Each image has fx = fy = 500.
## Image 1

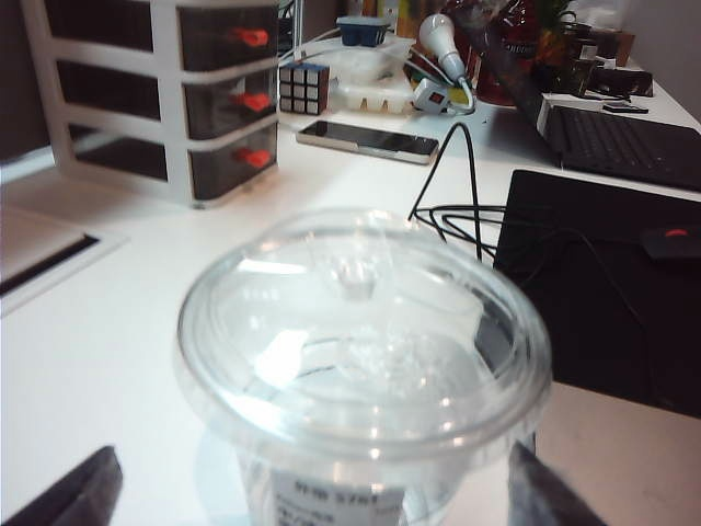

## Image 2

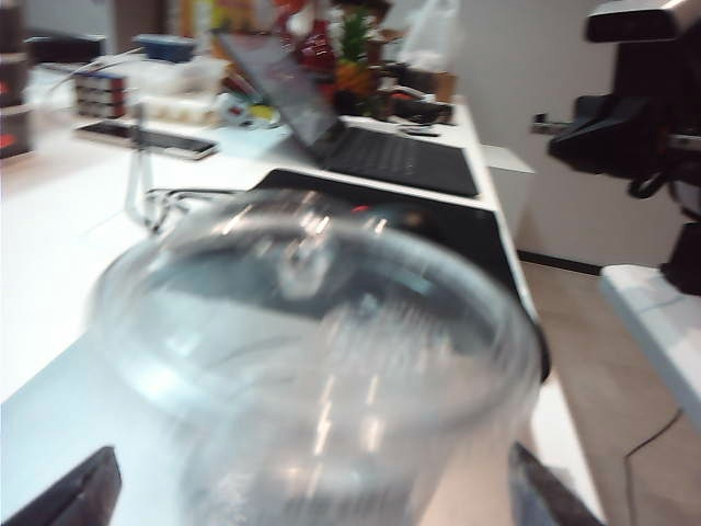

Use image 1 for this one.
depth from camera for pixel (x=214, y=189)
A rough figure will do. 41 centimetres.
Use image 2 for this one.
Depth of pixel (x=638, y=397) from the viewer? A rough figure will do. 155 centimetres.
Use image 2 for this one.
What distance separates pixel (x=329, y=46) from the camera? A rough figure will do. 94 centimetres.
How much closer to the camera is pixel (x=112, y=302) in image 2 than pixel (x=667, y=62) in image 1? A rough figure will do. 152 centimetres.
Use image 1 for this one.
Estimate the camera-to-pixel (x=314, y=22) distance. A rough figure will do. 88 centimetres.
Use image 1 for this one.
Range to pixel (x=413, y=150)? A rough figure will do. 57 centimetres.
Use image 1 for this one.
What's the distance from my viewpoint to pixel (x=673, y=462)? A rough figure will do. 20 centimetres.
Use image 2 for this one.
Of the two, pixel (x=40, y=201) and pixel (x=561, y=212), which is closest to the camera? Pixel (x=40, y=201).
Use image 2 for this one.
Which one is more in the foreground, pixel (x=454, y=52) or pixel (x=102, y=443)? Pixel (x=102, y=443).
